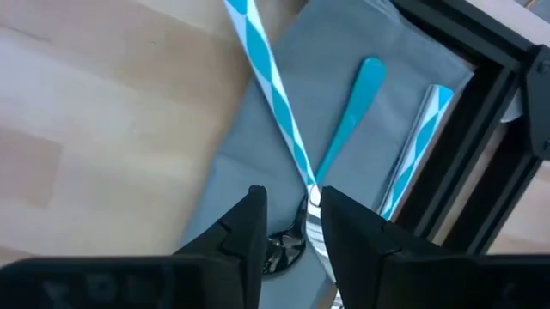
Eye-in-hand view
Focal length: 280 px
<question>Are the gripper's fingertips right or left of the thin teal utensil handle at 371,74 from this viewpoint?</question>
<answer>left</answer>
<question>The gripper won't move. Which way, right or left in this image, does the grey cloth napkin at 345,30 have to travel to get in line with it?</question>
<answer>left</answer>
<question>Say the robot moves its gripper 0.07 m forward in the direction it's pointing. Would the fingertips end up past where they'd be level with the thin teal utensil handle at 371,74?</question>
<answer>no</answer>
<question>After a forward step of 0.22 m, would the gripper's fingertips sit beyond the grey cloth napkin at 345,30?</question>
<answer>yes</answer>
